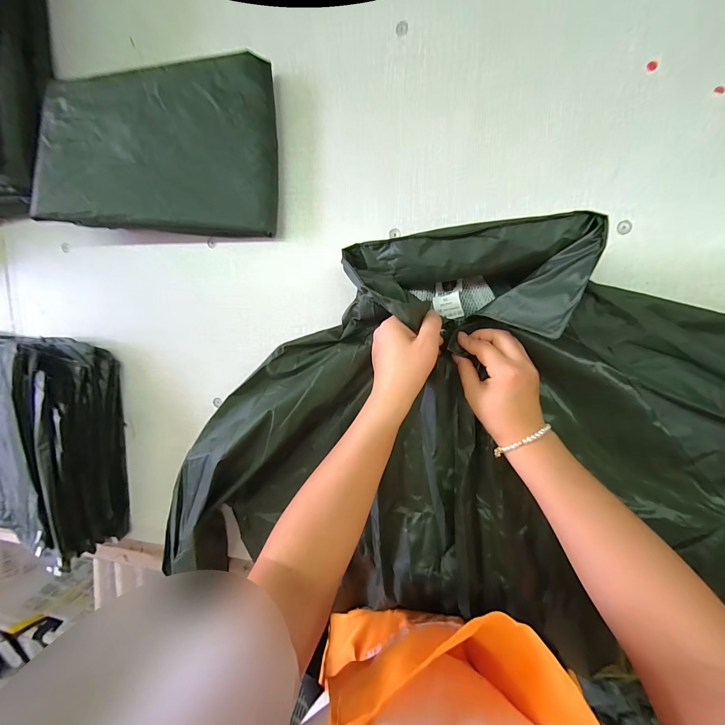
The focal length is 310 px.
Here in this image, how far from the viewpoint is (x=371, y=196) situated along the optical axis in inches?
14.84

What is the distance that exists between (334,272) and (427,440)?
240 mm

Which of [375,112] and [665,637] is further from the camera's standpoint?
[375,112]

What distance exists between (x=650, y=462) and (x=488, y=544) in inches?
7.68

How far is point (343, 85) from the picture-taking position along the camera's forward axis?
0.366 m

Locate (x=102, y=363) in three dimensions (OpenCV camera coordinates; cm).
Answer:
(-37.5, 0.1, 44.4)

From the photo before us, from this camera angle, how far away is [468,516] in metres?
0.368

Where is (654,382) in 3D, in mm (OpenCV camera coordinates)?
(302, 20, 318)

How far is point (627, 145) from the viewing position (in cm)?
32.0

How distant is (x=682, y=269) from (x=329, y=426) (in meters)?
0.421

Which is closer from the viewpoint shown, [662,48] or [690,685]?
[690,685]

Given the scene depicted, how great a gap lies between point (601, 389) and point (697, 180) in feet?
0.755

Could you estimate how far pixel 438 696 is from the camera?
0.212 m

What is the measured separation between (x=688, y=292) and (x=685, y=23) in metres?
0.263

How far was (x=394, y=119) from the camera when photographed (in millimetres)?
361

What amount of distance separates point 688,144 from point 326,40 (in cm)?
41.0

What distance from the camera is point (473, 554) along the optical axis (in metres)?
0.362

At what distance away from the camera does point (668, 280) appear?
322 millimetres

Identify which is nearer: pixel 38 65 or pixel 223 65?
pixel 223 65

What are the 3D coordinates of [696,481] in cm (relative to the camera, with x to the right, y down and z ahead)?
(35.3, 12.5, 32.5)

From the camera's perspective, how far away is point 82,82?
14.56 inches

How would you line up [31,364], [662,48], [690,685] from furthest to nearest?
[31,364] → [662,48] → [690,685]

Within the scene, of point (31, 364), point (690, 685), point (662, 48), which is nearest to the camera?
point (690, 685)
